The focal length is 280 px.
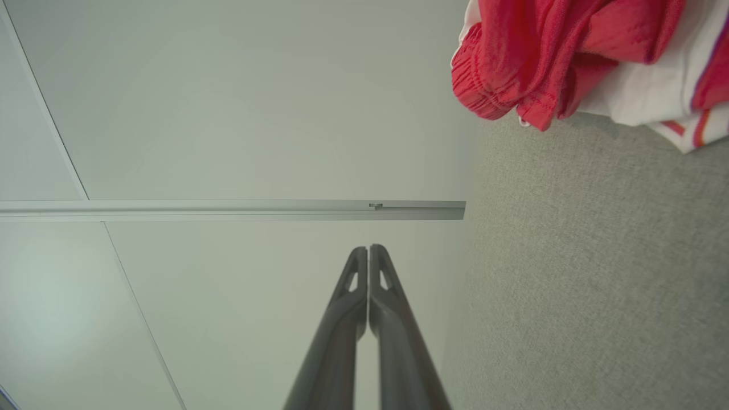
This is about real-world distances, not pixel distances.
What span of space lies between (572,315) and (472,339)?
0.200 meters

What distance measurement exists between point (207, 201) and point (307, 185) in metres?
0.272

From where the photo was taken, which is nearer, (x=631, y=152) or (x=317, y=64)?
(x=631, y=152)

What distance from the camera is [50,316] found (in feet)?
3.117

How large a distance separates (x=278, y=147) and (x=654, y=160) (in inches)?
26.23

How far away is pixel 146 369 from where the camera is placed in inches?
41.67

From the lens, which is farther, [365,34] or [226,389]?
[226,389]

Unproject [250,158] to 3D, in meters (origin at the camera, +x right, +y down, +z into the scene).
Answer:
(-0.274, -0.167, 0.688)

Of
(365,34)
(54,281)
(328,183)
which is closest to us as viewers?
(365,34)

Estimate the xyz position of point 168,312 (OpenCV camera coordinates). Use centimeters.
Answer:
(-64.6, 28.8, 92.0)

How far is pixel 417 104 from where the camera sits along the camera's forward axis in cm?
62.9

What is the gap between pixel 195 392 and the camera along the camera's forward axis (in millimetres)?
1091

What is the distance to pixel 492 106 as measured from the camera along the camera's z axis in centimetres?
15.9

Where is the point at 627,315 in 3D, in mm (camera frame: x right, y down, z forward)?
(139, 47, 140)

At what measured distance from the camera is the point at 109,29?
0.572 m

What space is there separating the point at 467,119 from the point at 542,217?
0.501m

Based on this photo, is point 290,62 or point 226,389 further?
point 226,389

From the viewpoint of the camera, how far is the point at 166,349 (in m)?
0.994

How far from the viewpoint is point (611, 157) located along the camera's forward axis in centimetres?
15.2

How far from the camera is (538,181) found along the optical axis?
21.8 cm

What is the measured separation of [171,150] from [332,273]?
0.522m

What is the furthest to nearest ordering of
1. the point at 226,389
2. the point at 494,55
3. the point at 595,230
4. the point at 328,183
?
1. the point at 226,389
2. the point at 328,183
3. the point at 595,230
4. the point at 494,55

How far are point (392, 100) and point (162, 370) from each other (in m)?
1.264
